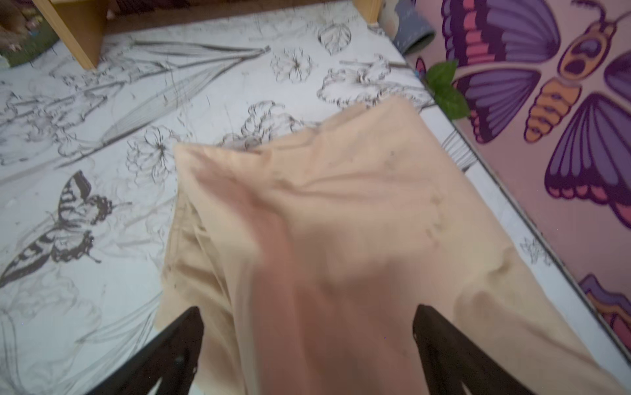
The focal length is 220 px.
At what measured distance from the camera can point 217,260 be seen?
166 millimetres

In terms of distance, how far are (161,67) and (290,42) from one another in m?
0.159

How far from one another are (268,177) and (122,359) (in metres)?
0.145

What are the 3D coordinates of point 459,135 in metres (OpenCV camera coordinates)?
(0.154, -0.056, 0.228)

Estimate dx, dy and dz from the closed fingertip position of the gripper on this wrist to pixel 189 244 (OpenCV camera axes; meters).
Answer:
(-0.094, -0.014, 0.076)

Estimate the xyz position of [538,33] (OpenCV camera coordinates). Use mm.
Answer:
(199, -130, 193)

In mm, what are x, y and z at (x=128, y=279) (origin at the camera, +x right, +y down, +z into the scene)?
(-130, 58, 159)

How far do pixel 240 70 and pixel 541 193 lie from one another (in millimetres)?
342

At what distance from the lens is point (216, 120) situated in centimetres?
22.7

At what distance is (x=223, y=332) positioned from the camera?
14.7 cm

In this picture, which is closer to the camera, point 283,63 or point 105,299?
point 105,299

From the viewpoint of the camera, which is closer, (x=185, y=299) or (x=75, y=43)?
(x=185, y=299)

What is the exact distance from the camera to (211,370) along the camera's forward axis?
138mm

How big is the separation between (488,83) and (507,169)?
8.9 cm

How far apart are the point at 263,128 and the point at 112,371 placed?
19.9 centimetres

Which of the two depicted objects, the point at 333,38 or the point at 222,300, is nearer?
the point at 222,300

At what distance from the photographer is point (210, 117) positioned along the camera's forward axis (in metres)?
0.229

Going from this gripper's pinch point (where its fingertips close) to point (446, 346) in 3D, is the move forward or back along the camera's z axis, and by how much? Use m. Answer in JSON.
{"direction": "back", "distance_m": 0.020}

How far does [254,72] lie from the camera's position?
0.855 ft

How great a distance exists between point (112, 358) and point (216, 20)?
14.17 inches

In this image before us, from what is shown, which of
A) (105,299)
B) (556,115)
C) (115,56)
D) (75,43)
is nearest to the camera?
(105,299)

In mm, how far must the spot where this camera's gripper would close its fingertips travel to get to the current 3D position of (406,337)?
87

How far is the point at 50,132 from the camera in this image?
216mm

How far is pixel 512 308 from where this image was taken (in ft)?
0.490

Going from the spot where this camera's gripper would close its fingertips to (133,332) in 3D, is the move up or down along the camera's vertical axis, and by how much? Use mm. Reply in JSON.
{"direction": "down", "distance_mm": 34}

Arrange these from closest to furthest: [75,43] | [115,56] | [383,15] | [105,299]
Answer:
[105,299]
[75,43]
[115,56]
[383,15]

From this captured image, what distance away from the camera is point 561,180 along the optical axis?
0.200m
